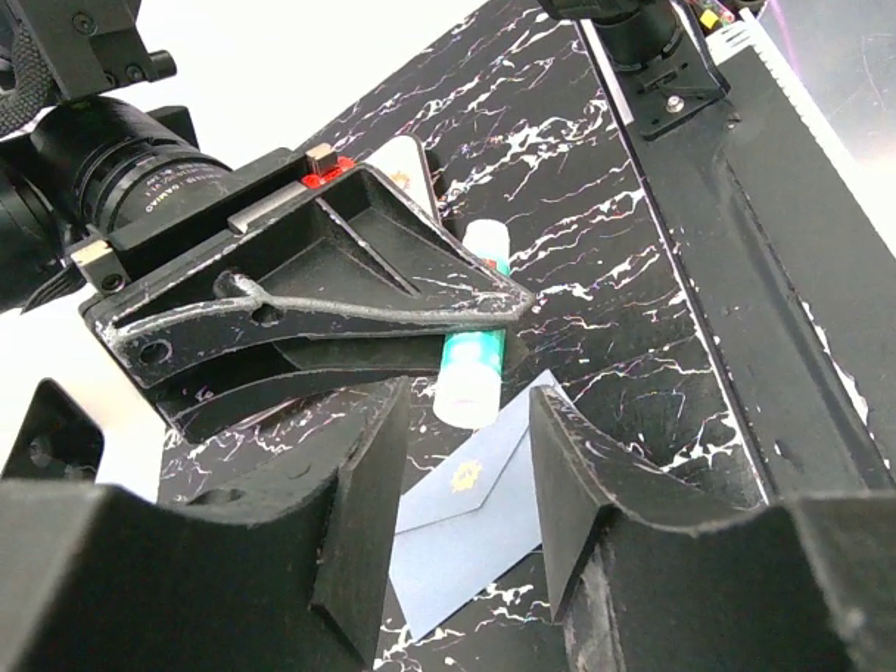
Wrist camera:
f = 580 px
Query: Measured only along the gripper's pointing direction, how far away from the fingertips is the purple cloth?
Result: No purple cloth visible.
Query: how much do we shift the wrist sideways to center the fingers on the slate-grey envelope @ 457,540
Result: Left 0.012 m.
